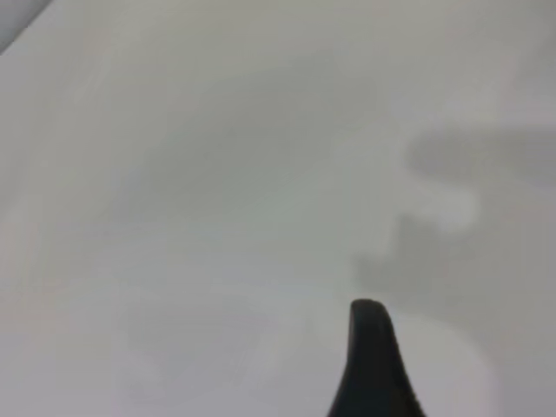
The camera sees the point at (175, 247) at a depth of 14.8 in.
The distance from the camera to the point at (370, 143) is 12.7 in.
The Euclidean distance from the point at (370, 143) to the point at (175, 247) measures 6.1 in.
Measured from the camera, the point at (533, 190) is 11.6 in away.
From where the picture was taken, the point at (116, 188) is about 15.3 in away.
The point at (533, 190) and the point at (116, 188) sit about 10.8 in from each other.
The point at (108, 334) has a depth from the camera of 15.9 in.
